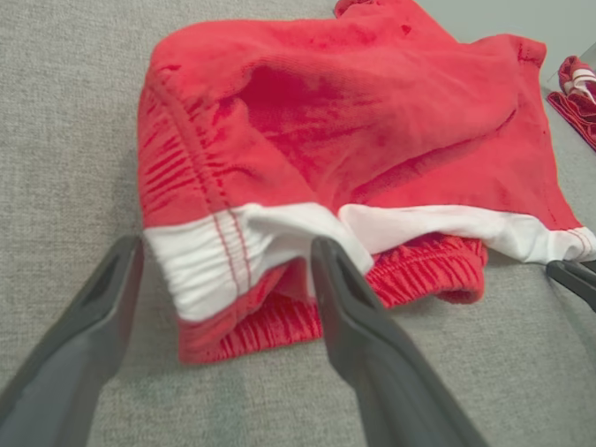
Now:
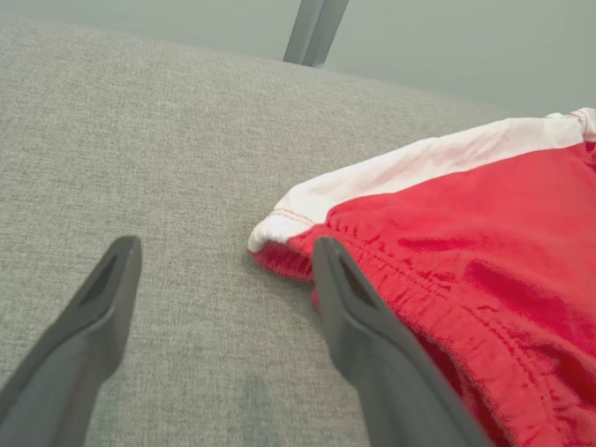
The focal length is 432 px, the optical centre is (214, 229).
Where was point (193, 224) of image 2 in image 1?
[78, 4]
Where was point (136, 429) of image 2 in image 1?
[35, 123]
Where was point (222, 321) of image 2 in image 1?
[105, 68]
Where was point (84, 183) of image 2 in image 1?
out of view
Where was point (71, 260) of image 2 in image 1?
out of view
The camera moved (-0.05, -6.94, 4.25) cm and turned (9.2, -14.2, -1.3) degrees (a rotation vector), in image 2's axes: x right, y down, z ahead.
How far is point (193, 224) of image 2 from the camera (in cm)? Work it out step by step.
Match in image 1: (78, 4)
Lens distortion: small
Corrected for the turn = (78, 4) rotated by (-9.2, 14.2, 1.3) degrees = (198, 92)
Disparity in y = 92 - 224 = -132 px
Pixels from centre = 92 - 229 = -137 px
Depth = (focal length * move down - pixels from centre * move ahead) / disparity = (432 * (-6.94) - (-137) * 4.25) / (-132) = (-2998.08 - (-582.25)) / (-132) = -2415.83 / (-132) = 18.3 cm
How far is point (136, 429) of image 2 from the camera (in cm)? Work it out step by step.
Match in image 1: (35, 123)
Lens distortion: small
Corrected for the turn = (35, 123) rotated by (-9.2, 14.2, 1.3) degrees = (155, 197)
Disparity in y = 197 - 429 = -232 px
Pixels from centre = 197 - 229 = -32 px
Depth = (focal length * move down - pixels from centre * move ahead) / disparity = (432 * (-6.94) - (-32) * 4.25) / (-232) = (-2998.08 - (-136)) / (-232) = -2862.08 / (-232) = 12.3 cm
